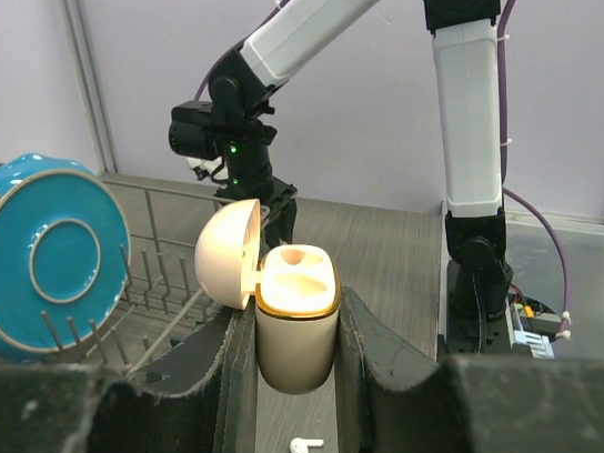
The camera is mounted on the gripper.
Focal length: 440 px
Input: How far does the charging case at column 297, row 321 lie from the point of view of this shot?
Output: Approximately 0.105 m.
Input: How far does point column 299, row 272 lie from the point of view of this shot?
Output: Approximately 0.120 m.
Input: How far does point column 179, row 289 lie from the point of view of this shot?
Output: Approximately 0.588 m.
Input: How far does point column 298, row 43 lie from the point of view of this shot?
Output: Approximately 0.446 m.
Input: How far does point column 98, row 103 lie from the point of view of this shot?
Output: Approximately 0.911 m.
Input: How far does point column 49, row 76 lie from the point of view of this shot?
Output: Approximately 0.810 m.
